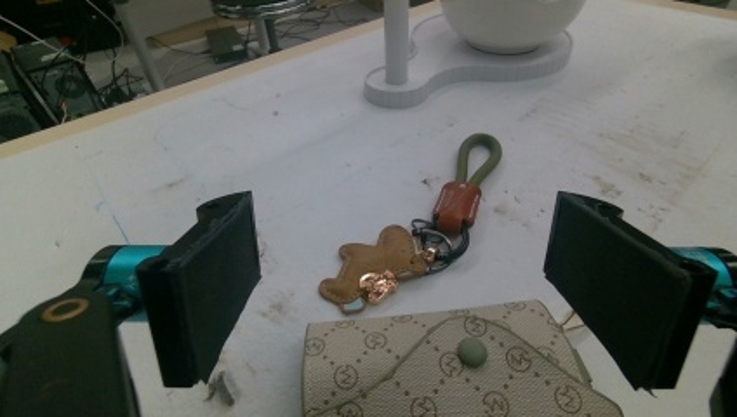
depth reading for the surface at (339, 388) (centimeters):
13.2
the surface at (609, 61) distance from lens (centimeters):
38.8
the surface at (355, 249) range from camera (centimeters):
21.1
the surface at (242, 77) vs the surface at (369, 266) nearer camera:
surface at (369, 266)
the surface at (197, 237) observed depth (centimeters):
7.7
